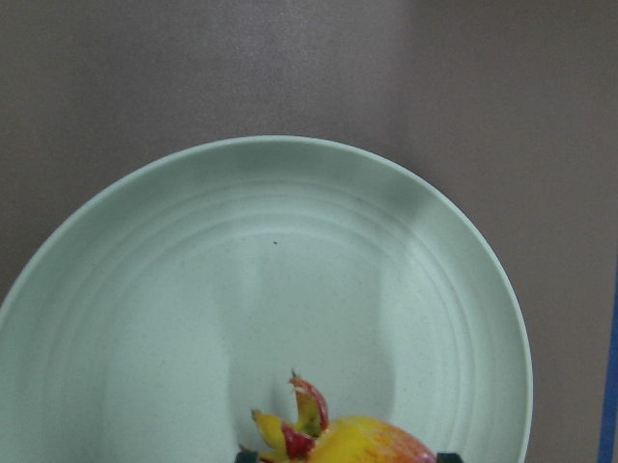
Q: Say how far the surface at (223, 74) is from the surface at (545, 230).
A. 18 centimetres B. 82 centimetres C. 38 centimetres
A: A
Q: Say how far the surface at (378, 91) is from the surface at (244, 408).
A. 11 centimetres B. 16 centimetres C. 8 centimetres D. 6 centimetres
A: B
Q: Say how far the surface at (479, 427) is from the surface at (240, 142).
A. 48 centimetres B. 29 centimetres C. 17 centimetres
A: C
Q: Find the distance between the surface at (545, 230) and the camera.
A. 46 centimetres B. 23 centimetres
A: B
